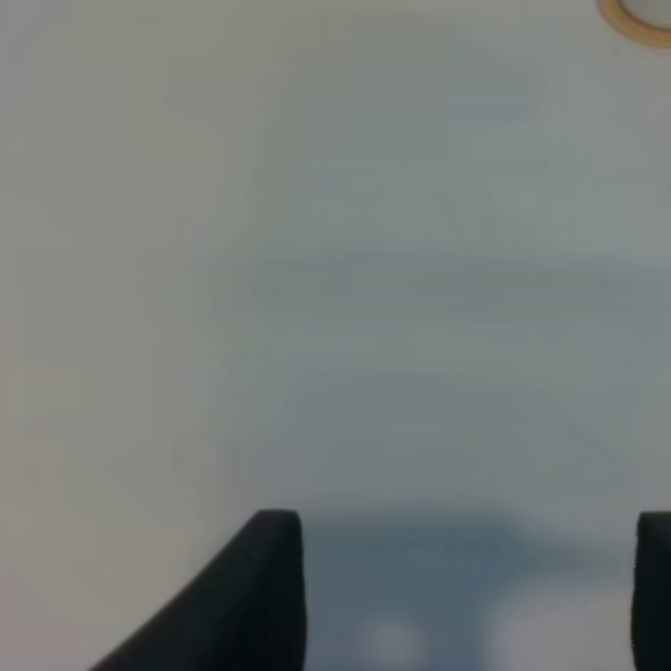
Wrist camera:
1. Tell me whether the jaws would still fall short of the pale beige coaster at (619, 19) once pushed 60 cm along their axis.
no
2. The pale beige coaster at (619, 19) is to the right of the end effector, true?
yes
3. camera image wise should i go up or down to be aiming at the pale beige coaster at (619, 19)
Up.
